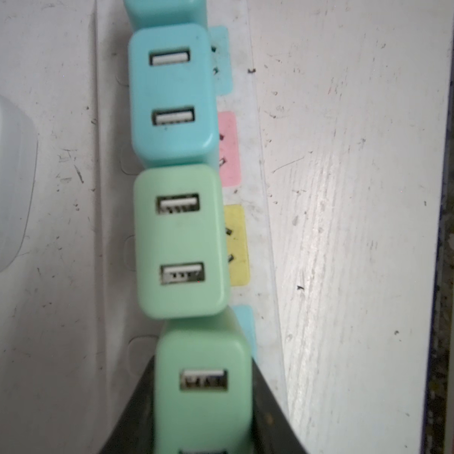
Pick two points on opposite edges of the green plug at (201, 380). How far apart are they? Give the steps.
Physical size ≈ 2.5 cm
Edge pixels: (154, 380), (251, 380)
Size in pixels = 251 - 154 = 97 px
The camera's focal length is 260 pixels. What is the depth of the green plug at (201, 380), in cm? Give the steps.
Distance from the camera = focal length · physical size / size in pixels = 260 · 2.5 / 97 = 6.7 cm
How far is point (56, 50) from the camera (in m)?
0.162
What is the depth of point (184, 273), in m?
0.070
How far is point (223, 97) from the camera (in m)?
0.122
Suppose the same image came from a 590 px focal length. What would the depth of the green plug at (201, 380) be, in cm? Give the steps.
Distance from the camera = focal length · physical size / size in pixels = 590 · 2.5 / 97 = 15.2 cm
